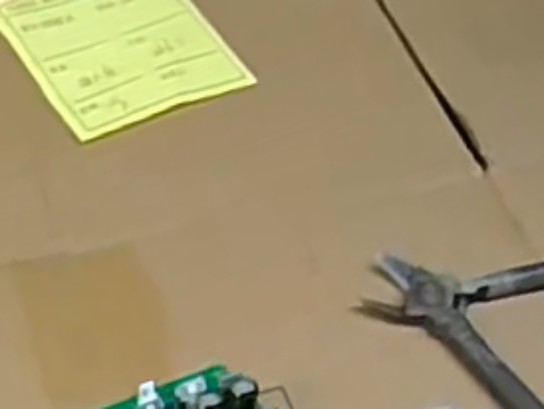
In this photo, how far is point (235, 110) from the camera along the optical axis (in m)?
0.548

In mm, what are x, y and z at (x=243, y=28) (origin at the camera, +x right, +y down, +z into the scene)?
(-14, -88, 583)

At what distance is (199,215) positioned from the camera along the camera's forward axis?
1.656ft

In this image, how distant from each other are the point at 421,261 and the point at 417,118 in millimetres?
85

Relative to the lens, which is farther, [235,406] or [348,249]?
[348,249]

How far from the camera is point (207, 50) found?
0.566m

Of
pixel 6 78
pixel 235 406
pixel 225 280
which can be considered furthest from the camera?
pixel 6 78

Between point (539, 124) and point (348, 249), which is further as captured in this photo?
point (539, 124)

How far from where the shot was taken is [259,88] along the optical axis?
55.9cm

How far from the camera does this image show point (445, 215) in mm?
524

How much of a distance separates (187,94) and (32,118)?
7.4 cm

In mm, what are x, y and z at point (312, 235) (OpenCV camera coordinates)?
(18, 13, 505)

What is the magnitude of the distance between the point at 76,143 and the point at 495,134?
19.7 cm

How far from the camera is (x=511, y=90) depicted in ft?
1.893

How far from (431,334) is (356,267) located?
0.047 metres

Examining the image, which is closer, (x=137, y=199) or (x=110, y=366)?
(x=110, y=366)

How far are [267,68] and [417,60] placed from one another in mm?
79

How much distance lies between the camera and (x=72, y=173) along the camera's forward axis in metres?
0.508

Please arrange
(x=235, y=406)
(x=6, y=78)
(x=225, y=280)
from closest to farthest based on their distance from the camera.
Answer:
(x=235, y=406)
(x=225, y=280)
(x=6, y=78)

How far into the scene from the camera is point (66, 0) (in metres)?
0.583

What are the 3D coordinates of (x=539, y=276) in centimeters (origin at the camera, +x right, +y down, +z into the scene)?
(11.2, 3.0, 49.3)

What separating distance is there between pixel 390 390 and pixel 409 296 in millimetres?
45

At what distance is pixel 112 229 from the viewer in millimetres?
494
